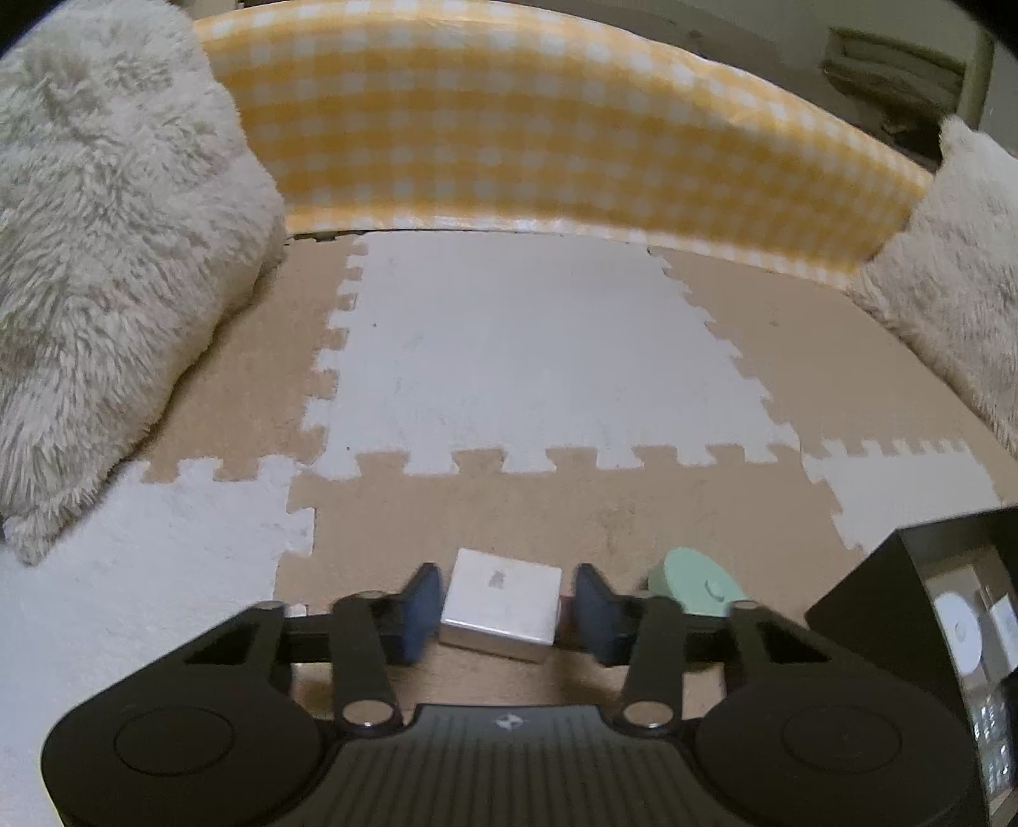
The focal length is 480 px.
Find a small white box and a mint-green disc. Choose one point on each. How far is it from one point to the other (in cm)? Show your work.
Small white box: pixel (502, 604), depth ≈ 16.0 cm
Mint-green disc: pixel (697, 588), depth ≈ 16.5 cm
Difference in the image plane ≈ 7.3 cm
Depth difference = 16.5 - 16.0 = 0.5 cm
Straight-line distance = √(difference in the image plane² + depth difference²) = √(7.3² + 0.5²) = 7.3 cm
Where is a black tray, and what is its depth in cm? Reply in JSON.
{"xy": [891, 591], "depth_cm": 13.4}
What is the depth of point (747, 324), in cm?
36.5
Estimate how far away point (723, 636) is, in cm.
9.1
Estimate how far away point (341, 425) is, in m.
0.234
